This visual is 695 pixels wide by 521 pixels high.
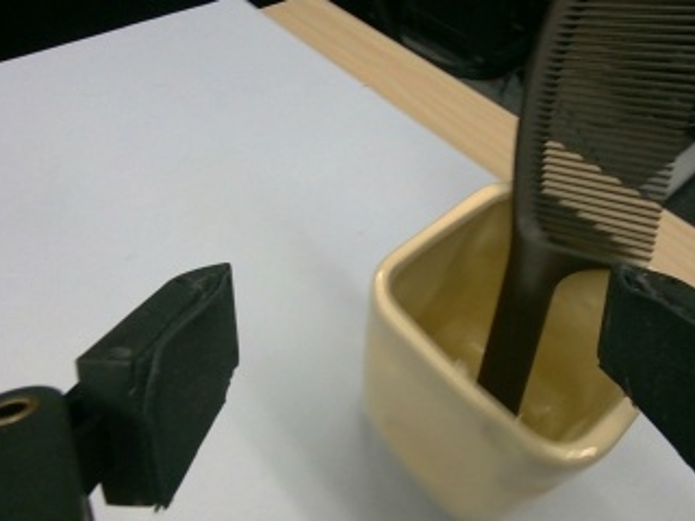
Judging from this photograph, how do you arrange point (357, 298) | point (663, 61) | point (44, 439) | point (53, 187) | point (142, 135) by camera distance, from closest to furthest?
point (44, 439)
point (663, 61)
point (357, 298)
point (53, 187)
point (142, 135)

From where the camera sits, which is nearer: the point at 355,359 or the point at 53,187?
the point at 355,359

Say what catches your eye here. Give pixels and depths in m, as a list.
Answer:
- dark brown comb (596, 140): 0.142 m

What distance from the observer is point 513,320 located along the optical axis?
16.0cm

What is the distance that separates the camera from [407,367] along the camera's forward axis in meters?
0.14

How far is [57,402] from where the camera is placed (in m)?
0.06

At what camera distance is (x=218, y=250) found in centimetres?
29.0

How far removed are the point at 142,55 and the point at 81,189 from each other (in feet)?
0.54

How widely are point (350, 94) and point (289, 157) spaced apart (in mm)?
91

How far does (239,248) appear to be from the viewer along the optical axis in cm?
29.1

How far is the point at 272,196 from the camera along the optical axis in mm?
319

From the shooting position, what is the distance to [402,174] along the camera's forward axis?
0.33 meters

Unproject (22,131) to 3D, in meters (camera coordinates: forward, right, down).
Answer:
(0.353, -0.233, -0.093)

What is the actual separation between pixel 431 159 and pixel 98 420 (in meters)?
0.31

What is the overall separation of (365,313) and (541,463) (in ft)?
0.51

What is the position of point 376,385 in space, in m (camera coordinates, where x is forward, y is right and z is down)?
(0.176, 0.011, 0.047)

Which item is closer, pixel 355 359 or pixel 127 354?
pixel 127 354

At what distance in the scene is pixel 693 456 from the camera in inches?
2.73
